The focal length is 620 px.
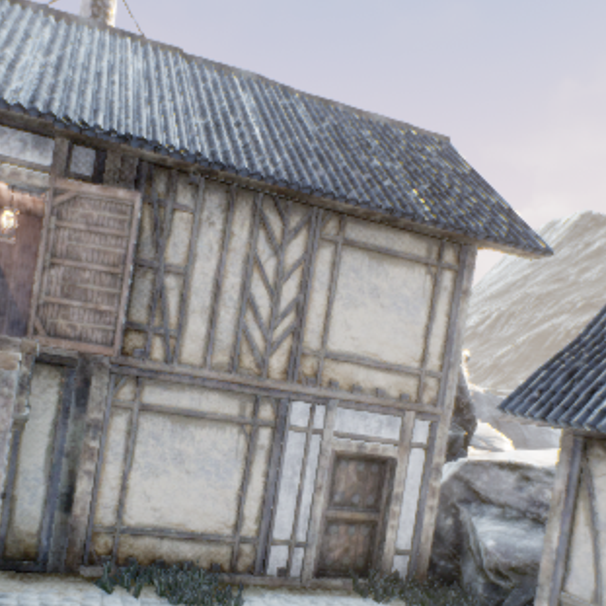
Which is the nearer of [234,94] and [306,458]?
[306,458]

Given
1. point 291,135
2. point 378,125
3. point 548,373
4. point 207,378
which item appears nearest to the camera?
point 548,373

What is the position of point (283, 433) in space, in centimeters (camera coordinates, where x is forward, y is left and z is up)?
(931, 32, -202)

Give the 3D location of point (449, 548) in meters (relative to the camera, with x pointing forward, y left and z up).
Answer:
(10.96, -2.61, -4.45)

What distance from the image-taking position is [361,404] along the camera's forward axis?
9.83 metres

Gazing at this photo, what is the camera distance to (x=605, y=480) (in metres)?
6.96

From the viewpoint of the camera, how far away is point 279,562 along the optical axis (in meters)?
9.09

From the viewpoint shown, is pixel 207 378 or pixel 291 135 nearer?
pixel 207 378

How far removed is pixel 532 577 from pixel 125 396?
6.53m

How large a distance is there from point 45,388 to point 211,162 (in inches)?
148

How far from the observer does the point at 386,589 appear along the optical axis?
9483 mm

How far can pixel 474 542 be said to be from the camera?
33.6ft

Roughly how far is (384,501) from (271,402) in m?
2.62

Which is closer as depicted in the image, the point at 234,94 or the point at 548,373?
the point at 548,373

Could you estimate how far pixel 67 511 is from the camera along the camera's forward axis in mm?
7903

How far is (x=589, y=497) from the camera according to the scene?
704 centimetres

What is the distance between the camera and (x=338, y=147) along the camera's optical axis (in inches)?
445

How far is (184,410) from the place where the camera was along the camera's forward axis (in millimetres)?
8724

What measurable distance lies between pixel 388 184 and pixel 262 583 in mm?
6574

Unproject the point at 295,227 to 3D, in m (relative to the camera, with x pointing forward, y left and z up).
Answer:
(9.72, 0.17, 1.07)

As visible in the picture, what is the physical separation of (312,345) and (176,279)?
7.58ft

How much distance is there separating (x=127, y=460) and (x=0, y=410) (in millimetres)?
2574

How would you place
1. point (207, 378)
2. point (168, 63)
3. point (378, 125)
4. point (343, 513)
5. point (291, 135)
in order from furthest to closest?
point (378, 125) → point (168, 63) → point (291, 135) → point (343, 513) → point (207, 378)
